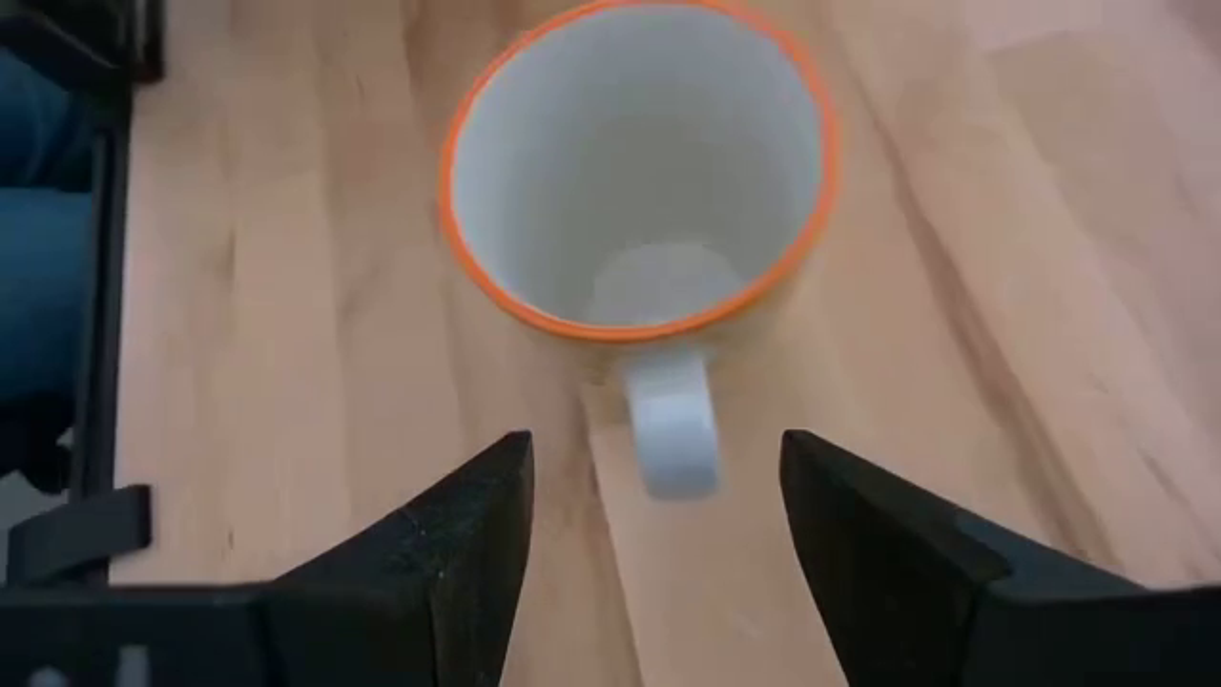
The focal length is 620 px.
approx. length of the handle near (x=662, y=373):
34 mm.
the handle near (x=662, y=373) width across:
17 mm.
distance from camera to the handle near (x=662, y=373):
129 mm.
